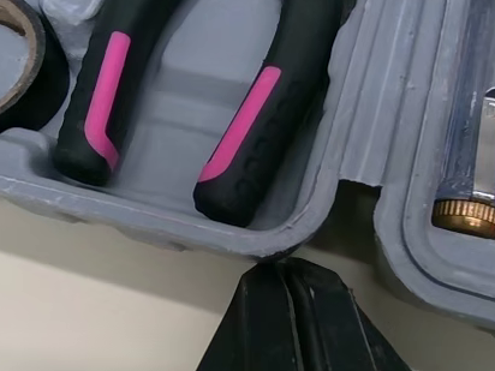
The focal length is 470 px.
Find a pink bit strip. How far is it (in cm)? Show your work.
Location: (269, 76)
Edges: (208, 181), (276, 67)
Apparent size = sqrt((276 - 208)^2 + (181 - 67)^2) = 133 px
Real size: about 2.6 cm
Depth = focal length * real size / apparent size = 470 * 2.6 / 133 = 9.2 cm
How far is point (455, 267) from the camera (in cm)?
7.7
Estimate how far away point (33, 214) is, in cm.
11.0
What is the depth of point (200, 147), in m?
0.106
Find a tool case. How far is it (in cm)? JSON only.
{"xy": [381, 129], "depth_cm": 8.6}
